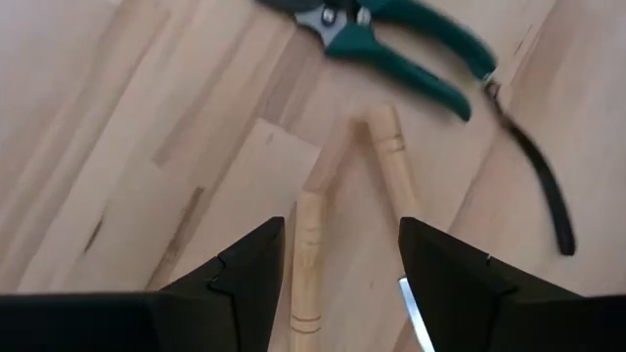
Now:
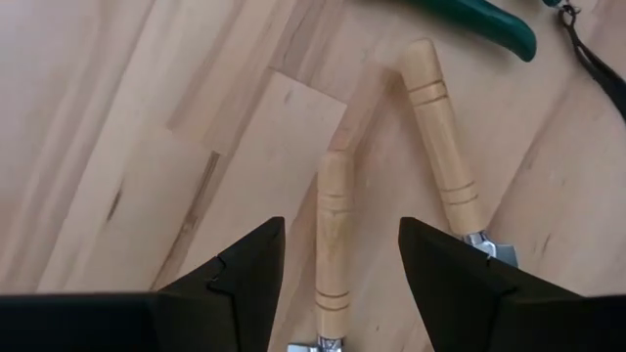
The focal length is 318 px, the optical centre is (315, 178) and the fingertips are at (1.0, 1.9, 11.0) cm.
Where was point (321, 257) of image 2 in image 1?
[297, 285]
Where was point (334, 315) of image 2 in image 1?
[307, 337]
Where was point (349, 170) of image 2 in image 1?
[323, 207]
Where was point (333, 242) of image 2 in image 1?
[308, 271]
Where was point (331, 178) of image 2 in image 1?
[307, 214]
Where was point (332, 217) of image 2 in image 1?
[308, 248]
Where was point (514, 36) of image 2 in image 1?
[455, 104]
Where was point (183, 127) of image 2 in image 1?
[170, 163]
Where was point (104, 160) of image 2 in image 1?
[86, 190]
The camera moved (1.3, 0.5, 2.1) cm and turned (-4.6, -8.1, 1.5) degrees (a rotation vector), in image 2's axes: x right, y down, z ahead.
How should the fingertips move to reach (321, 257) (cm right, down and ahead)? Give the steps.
Same point in image 1: (297, 285)
Lens distortion: small
With the camera's turn undone = (297, 285) rotated by (4.6, 8.1, -1.5) degrees = (344, 257)
Disparity in x = 344 - 321 = 23 px
Pixels from centre = 344 - 315 = 29 px
Depth = (focal length × move right - pixels from centre × move ahead) / disparity = (318 × 1.3 - 29 × 2.1) / 23 = (413.4 - 60.9) / 23 = 352.5 / 23 = 15.3 cm
Right of the camera = (x - centre x) × depth / focal length = (321 - 315) × 15.3 / 318 = 0.3 cm
Down from the camera = (y - centre y) × depth / focal length = (257 - 178) × 15.3 / 318 = 3.8 cm
Offset = (right, down, depth) - fingertips = (0.3, 3.8, 15.3) - (1.0, 1.9, 11.0) = (-0.7, 1.9, 4.3) cm
Would closing now pinch that exact spot? no
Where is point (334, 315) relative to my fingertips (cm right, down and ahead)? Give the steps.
Same point in image 1: (307, 337)
Lens distortion: small
With the camera's turn undone = (307, 337) rotated by (4.6, 8.1, -1.5) degrees = (355, 307)
Disparity in x = 355 - 334 = 21 px
Pixels from centre = 355 - 315 = 40 px
Depth = (focal length × move right - pixels from centre × move ahead) / disparity = (318 × 1.3 - 40 × 2.1) / 21 = (413.4 - 84) / 21 = 329.4 / 21 = 15.7 cm
Right of the camera = (x - centre x) × depth / focal length = (334 - 315) × 15.7 / 318 = 0.9 cm
Down from the camera = (y - centre y) × depth / focal length = (315 - 178) × 15.7 / 318 = 6.8 cm
Offset = (right, down, depth) - fingertips = (0.9, 6.8, 15.7) - (1.0, 1.9, 11.0) = (-0.1, 4.9, 4.7) cm
Would closing now pinch that exact spot? no
